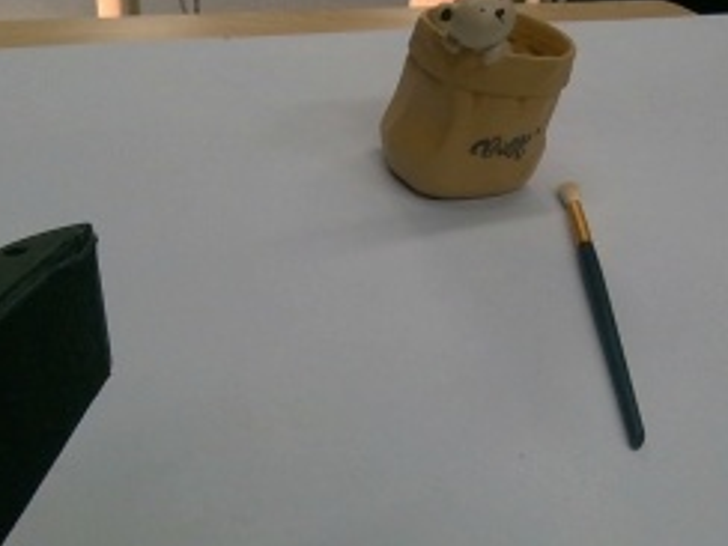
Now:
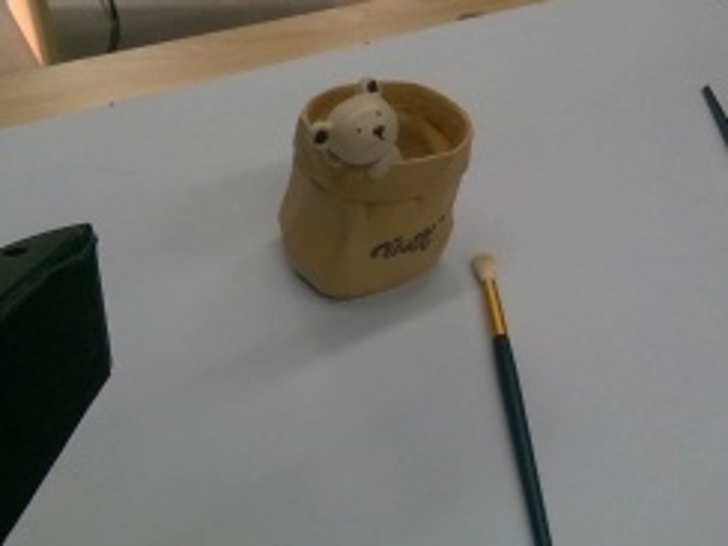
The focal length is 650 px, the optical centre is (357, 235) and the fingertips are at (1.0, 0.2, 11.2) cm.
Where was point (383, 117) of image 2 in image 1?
[504, 3]
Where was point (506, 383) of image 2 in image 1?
[592, 279]
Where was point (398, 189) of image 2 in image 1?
[505, 84]
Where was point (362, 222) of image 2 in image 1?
[468, 112]
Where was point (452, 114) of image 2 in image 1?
[555, 39]
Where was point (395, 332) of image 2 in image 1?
[484, 230]
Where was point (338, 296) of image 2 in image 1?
[433, 195]
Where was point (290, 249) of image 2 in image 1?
[389, 151]
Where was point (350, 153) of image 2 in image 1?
[470, 35]
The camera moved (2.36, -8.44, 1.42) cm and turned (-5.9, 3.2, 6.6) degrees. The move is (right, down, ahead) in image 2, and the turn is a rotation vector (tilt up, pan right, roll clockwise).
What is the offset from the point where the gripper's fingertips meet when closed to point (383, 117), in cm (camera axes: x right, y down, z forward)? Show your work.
Match in image 1: (504, 3)
Lens distortion: small
Corrected for the turn = (504, 3) rotated by (5.9, -3.2, -6.6) degrees = (440, -87)
Shift in y = -87 − 117 = -204 px
Pixels from centre = -87 − 235 = -322 px
Depth = (focal length × move down − pixels from centre × move ahead) / shift = (650 × (-8.44) − (-322) × 1.42) / (-204) = (-5486 − (-457.24)) / (-204) = -5028.76 / (-204) = 24.7 cm
Right of the camera = (x − centre x) × depth / focal length = (383 − 357) × 24.7 / 650 = 1.0 cm
Down from the camera = (y − centre y) × depth / focal length = (117 − 235) × 24.7 / 650 = -4.5 cm
From the fingertips = (right, down, depth) − fingertips = (1.0, -4.5, 24.7) − (1.0, 0.2, 11.2) = (0.0, -4.7, 13.5) cm
Would the fingertips close on that exact spot? no
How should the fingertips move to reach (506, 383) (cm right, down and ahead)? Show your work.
Match in image 1: (592, 279)
Lens distortion: small
Corrected for the turn = (592, 279) rotated by (5.9, -3.2, -6.6) degrees = (551, 187)
Shift in y = 187 − 383 = -196 px
Pixels from centre = 187 − 235 = -48 px
Depth = (focal length × move down − pixels from centre × move ahead) / shift = (650 × (-8.44) − (-48) × 1.42) / (-196) = (-5486 − (-68.16)) / (-196) = -5417.84 / (-196) = 27.6 cm
Right of the camera = (x − centre x) × depth / focal length = (506 − 357) × 27.6 / 650 = 6.3 cm
Down from the camera = (y − centre y) × depth / focal length = (383 − 235) × 27.6 / 650 = 6.3 cm
From the fingertips = (right, down, depth) − fingertips = (6.3, 6.3, 27.6) − (1.0, 0.2, 11.2) = (5.3, 6.1, 16.4) cm
Would the fingertips close on that exact spot? no
